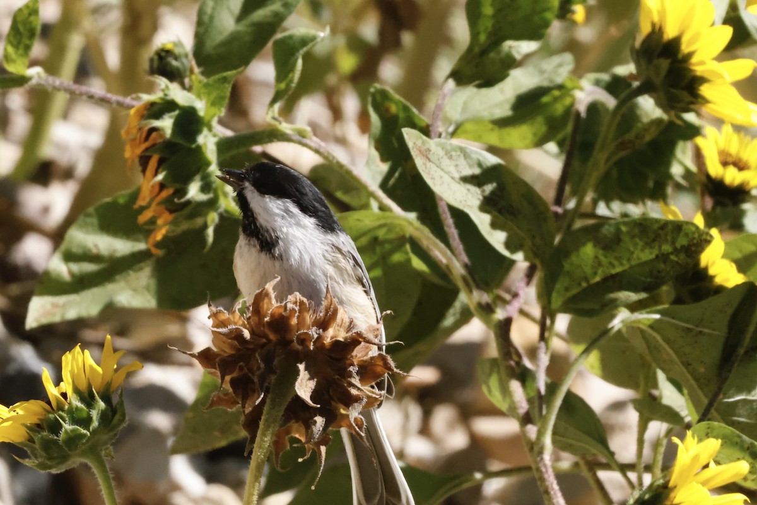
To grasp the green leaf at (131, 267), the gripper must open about five centimetres.
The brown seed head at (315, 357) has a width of five centimetres.
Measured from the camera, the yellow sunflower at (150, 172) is forty-six centimetres away.
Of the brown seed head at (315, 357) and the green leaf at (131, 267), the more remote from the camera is the green leaf.
